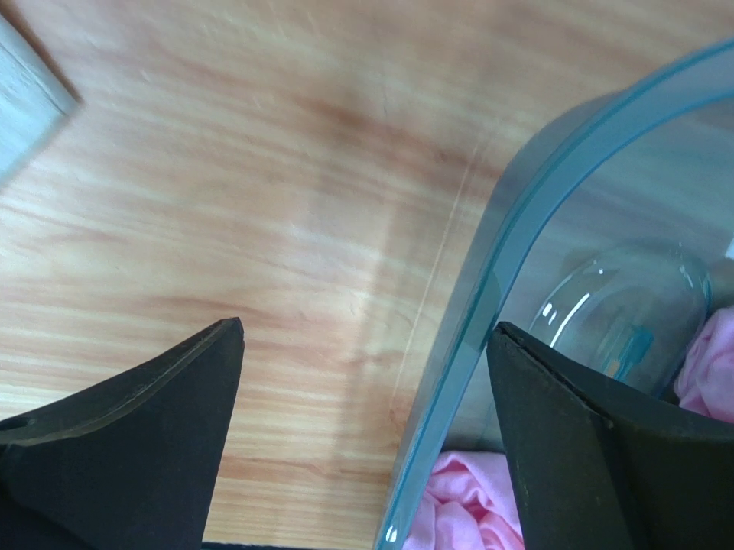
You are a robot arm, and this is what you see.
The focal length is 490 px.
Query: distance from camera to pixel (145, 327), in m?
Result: 0.214 m.
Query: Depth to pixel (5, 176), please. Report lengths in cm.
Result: 17.4 cm.
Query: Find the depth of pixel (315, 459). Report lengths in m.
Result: 0.271 m.
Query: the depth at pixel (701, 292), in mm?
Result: 250 mm.
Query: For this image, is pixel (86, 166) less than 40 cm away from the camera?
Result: Yep.
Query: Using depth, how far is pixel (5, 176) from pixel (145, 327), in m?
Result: 0.078 m.
